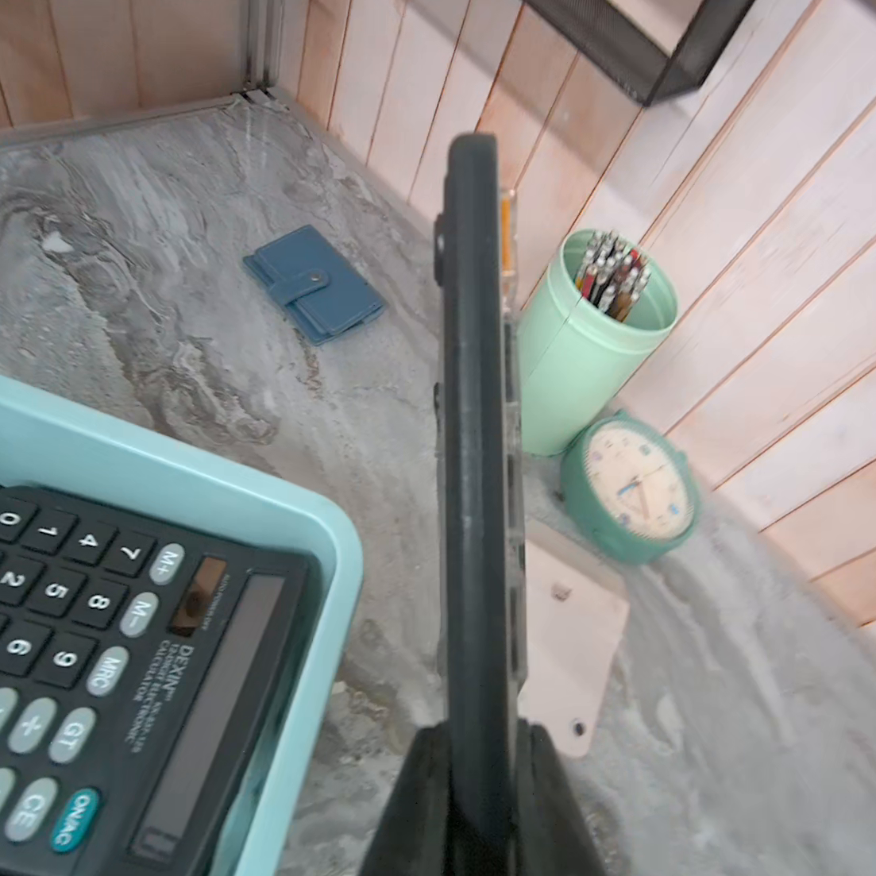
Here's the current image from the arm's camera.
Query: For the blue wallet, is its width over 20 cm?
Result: No
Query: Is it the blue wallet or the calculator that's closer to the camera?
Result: The calculator
